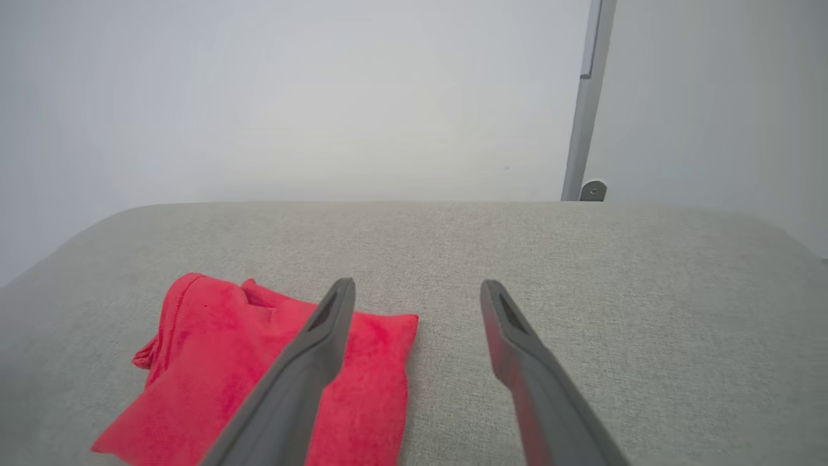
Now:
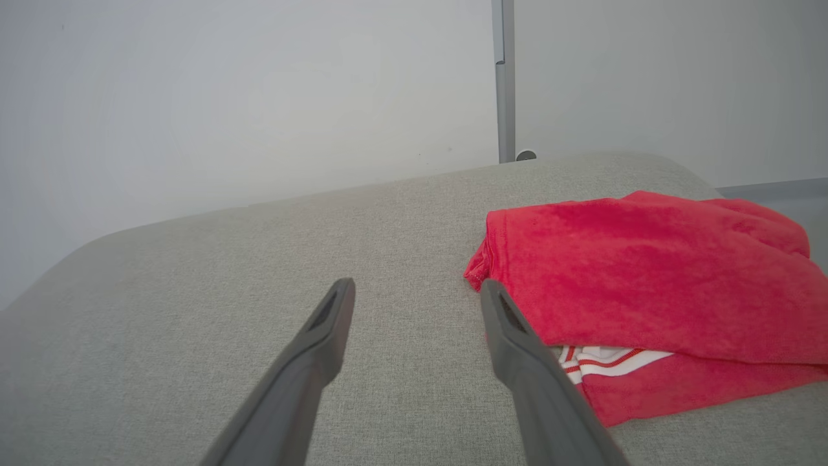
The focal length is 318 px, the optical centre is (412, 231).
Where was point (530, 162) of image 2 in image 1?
[607, 209]
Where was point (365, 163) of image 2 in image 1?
[408, 170]
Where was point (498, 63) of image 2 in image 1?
[582, 77]
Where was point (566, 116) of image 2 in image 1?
[653, 148]
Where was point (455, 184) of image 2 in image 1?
[510, 224]
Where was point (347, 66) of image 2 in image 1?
[404, 61]
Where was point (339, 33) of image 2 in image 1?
[401, 23]
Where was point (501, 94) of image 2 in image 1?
[579, 114]
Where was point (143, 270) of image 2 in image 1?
[154, 263]
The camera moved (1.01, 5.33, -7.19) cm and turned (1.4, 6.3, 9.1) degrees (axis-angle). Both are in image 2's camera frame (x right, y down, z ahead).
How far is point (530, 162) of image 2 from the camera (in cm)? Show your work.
Match in image 1: (607, 209)
Lens distortion: small
Corrected for the turn = (607, 209) rotated by (-1.4, -6.3, -9.1) degrees = (557, 192)
Parallax in y = 192 − 162 = 30 px
Pixels from centre = 192 − 231 = -39 px
Depth = (focal length × move down − pixels from centre × move ahead) ÷ parallax = (318 × 5.33 − (-39) × (-7.19)) ÷ 30 = (1694.94 − 280.41) ÷ 30 = 1414.53 ÷ 30 = 47.2 cm
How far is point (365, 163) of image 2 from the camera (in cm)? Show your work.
Match in image 1: (408, 170)
Lens distortion: small
Corrected for the turn = (408, 170) rotated by (-1.4, -6.3, -9.1) degrees = (364, 182)
Parallax in y = 182 − 163 = 19 px
Pixels from centre = 182 − 231 = -49 px
Depth = (focal length × move down − pixels from centre × move ahead) ÷ parallax = (318 × 5.33 − (-49) × (-7.19)) ÷ 19 = (1694.94 − 352.31) ÷ 19 = 1342.63 ÷ 19 = 70.7 cm
